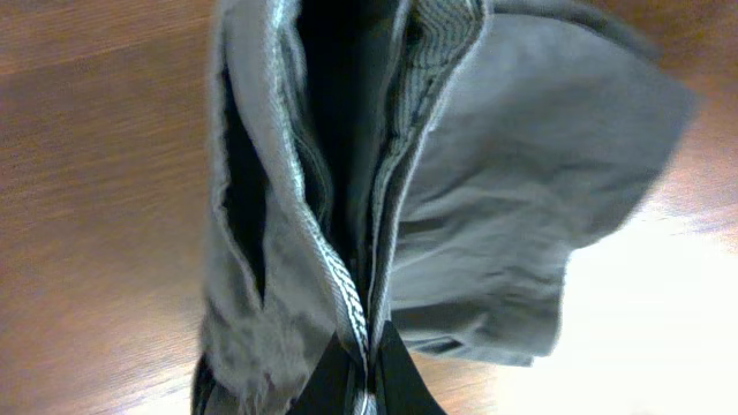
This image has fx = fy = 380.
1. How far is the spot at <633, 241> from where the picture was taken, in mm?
322 mm.
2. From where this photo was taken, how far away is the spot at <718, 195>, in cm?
32.2 cm.
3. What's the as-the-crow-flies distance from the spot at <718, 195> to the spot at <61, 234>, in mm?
539 mm.
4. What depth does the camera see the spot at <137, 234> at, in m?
0.285 m.
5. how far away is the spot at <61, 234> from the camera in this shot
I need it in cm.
28.1 cm.
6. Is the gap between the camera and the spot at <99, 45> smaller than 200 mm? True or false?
False.
